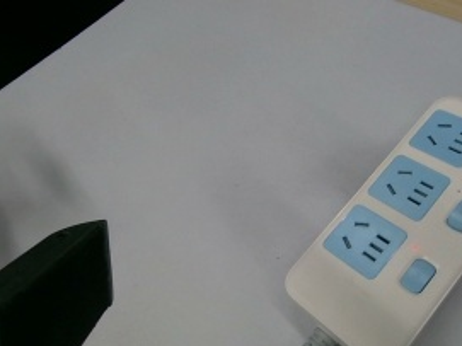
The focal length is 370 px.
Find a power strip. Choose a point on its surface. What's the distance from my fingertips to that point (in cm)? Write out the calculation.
Where the fingertips would meet: at (279, 226), depth ≈ 11.2 cm
Power strip: at (420, 230), depth ≈ 19.9 cm
Ahead = object depth - fingertip depth = 19.9 - 11.2 = 8.7 cm
Right of the fingertips ≈ 8.3 cm
Down from the fingertips ≈ 0.8 cm
Distance = sqrt(ahead^2 + right^2 + down^2) = sqrt(8.7^2 + 8.3^2 + 0.8^2) = 12.1 cm
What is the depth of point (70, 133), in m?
0.370
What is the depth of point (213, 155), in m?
0.303
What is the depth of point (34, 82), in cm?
43.5
